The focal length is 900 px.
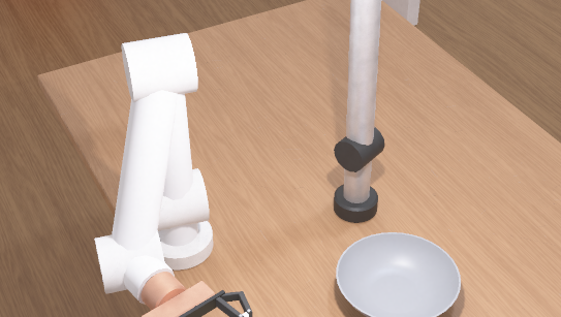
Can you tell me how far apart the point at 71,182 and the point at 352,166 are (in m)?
1.330

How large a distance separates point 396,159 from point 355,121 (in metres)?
0.281

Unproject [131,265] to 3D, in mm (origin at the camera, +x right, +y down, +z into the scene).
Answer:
(-221, 160, 1330)

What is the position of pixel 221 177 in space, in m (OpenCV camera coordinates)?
(-0.110, 0.035, 1.673)

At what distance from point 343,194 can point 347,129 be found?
149mm

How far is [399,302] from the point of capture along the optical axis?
1431 millimetres

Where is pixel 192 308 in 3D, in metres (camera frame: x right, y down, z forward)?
(-0.126, 0.216, 1.292)

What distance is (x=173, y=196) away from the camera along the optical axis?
1416 mm

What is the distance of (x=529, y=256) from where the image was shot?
1.514 metres

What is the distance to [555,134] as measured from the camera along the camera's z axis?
2.777 m

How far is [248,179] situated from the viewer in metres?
1.668

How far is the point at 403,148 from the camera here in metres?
1.737

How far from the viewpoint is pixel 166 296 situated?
1.297 m

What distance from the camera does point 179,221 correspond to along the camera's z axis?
143.8 cm

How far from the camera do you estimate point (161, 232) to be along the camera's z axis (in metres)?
1.479
